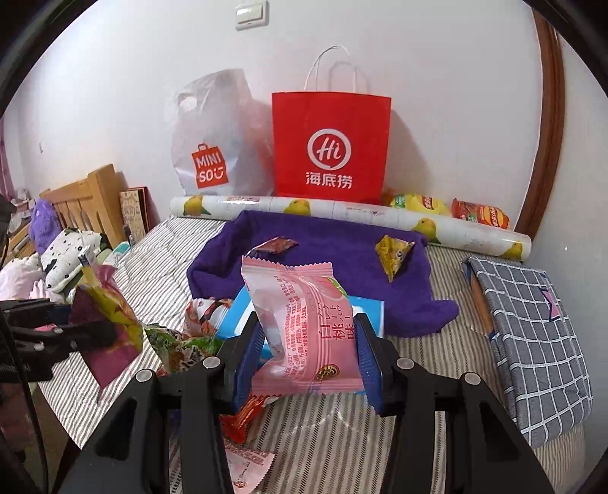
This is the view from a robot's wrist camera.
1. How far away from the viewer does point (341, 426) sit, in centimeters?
Approx. 18 cm.
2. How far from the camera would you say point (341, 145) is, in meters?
Approx. 0.40 m.
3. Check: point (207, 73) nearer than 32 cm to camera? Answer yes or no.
No.
